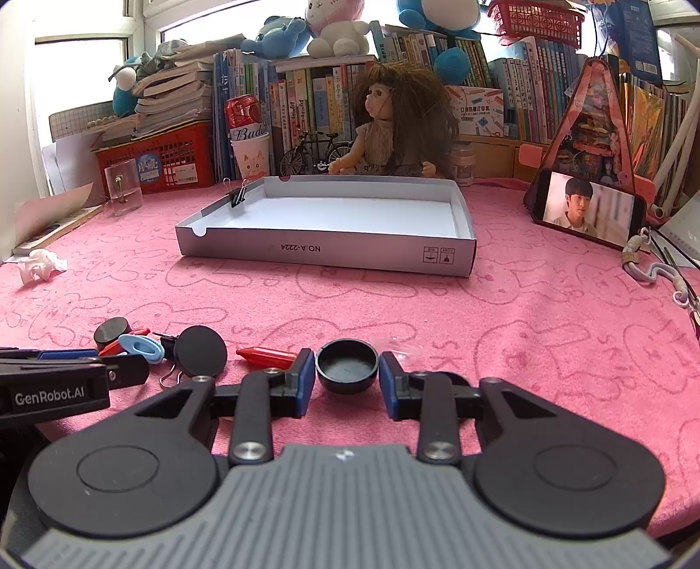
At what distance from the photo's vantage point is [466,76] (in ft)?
1.682

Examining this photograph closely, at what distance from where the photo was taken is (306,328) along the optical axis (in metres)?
0.223

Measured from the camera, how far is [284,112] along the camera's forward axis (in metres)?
0.615

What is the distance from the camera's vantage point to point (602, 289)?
24.1cm

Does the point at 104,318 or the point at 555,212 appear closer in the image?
the point at 104,318

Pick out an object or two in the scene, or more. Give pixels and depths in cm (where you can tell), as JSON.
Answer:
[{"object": "propped phone", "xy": [586, 210], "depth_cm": 33.8}, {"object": "black disc", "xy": [201, 350], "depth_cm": 17.8}, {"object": "empty grey box", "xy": [324, 253], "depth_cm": 28.7}, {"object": "black round cap", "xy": [347, 365], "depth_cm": 15.8}, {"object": "doll", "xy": [403, 127], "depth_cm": 47.0}, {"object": "cord", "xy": [656, 272]}]

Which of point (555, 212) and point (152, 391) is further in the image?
point (555, 212)

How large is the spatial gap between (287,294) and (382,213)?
211mm

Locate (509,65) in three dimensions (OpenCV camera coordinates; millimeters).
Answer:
(314, -412, 473)

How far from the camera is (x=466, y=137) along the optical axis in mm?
547

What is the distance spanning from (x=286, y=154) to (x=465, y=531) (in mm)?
698

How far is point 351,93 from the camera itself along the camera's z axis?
1.917 ft

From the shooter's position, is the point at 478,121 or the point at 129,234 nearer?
the point at 129,234

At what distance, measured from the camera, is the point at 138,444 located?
0.165ft

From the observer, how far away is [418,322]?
224 mm

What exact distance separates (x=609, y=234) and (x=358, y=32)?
60.4 cm

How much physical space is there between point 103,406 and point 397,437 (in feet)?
0.456

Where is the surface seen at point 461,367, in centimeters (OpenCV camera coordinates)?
(6.9, 5.4, 18.3)
